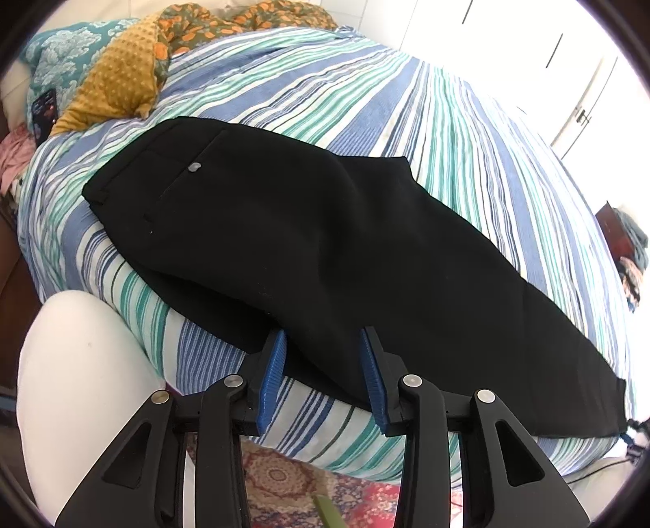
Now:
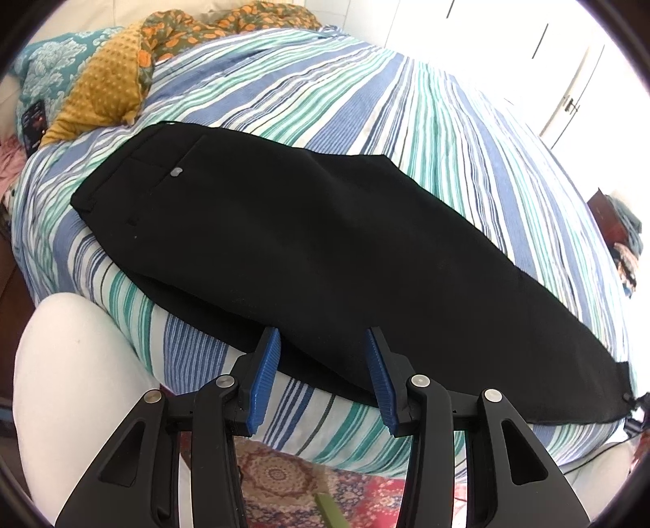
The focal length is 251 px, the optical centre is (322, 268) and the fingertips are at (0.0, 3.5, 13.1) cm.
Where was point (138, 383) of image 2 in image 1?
[147, 385]
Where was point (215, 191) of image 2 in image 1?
[236, 189]
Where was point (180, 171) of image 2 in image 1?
[198, 166]
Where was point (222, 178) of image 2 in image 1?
[244, 177]
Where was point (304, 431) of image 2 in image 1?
[320, 441]
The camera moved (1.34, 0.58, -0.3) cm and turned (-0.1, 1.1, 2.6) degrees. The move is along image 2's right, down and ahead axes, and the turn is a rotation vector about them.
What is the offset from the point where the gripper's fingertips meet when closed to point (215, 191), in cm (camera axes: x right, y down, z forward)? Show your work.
Same point in image 1: (236, 189)
Lens distortion: too large to triangulate
Depth by eye ≈ 18.4 cm
Right of the camera ≈ -8.7 cm
Down from the camera ≈ -6.2 cm
From the fingertips = (right, down, depth) - fingertips = (-8.7, -6.2, 18.4) - (0.0, 3.5, 13.1) = (-8.7, -9.7, 5.3) cm
Between the fingers? no
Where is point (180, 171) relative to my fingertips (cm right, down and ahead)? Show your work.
Same point in image 1: (198, 166)
Lens distortion: too large to triangulate
Depth by eye ≈ 18.5 cm
Right of the camera ≈ -12.6 cm
Down from the camera ≈ -8.6 cm
From the fingertips = (right, down, depth) - fingertips = (-12.6, -8.6, 18.5) - (0.0, 3.5, 13.1) = (-12.6, -12.1, 5.4) cm
Between the fingers? no
